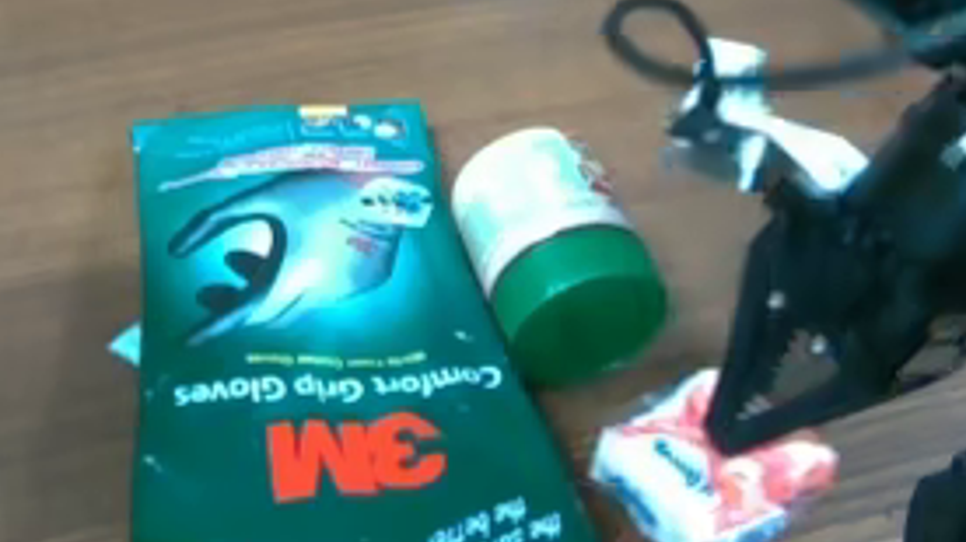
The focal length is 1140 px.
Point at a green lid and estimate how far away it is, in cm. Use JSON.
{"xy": [582, 291], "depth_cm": 41.8}
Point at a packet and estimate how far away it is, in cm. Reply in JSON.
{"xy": [365, 540], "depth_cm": 33.9}
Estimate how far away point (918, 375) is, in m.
0.370
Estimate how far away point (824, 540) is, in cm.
41.0
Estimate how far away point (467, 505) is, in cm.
35.2
